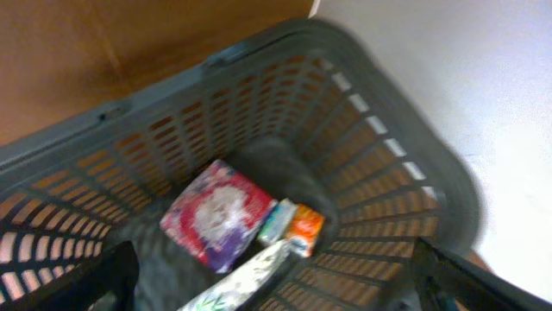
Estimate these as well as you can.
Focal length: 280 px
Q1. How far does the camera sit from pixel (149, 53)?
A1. about 41.1 centimetres

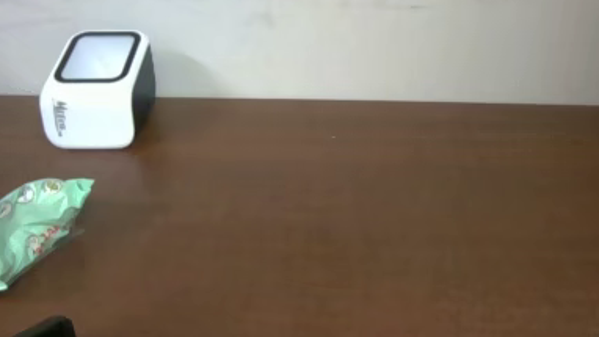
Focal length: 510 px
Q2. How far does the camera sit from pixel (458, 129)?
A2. about 55.6 centimetres

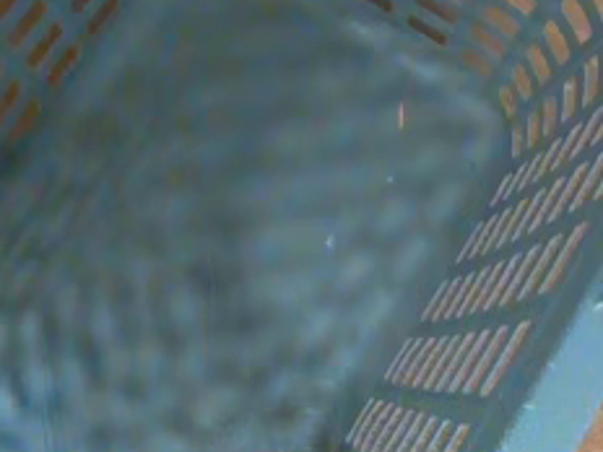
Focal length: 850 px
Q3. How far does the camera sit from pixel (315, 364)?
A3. about 46.2 centimetres

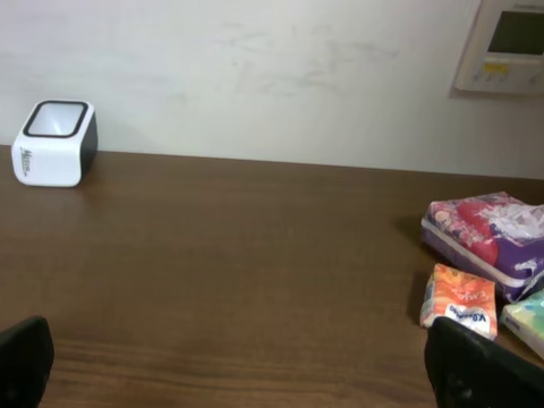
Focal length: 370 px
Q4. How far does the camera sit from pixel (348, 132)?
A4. about 63.4 centimetres

